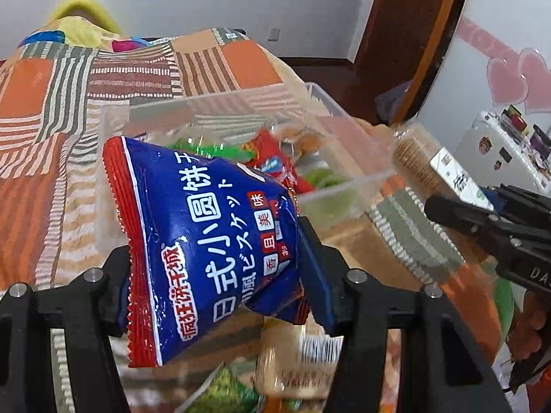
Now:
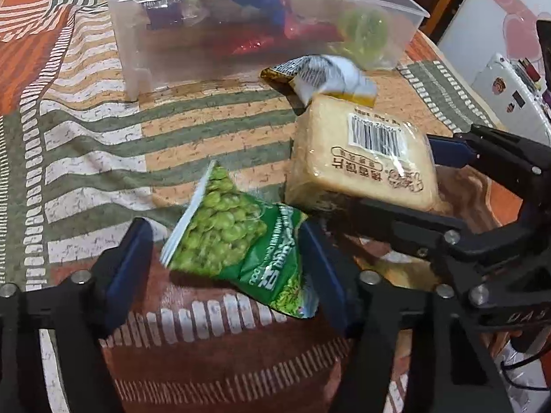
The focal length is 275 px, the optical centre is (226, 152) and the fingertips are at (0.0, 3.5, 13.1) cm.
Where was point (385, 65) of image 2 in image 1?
[354, 213]
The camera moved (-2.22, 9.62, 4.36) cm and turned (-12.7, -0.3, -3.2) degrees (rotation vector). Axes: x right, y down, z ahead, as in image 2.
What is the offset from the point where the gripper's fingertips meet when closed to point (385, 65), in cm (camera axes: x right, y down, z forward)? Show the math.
Match in image 1: (354, 213)
Lens distortion: too large to triangulate
Depth ~ 21.8 cm
Right of the camera ~ 14.9 cm
Down from the camera ~ -8.1 cm
Offset = (right, down, depth) - fingertips = (14.9, -8.1, 21.8) - (0.0, 3.5, 13.1) = (14.9, -11.6, 8.7) cm
Between the fingers? no
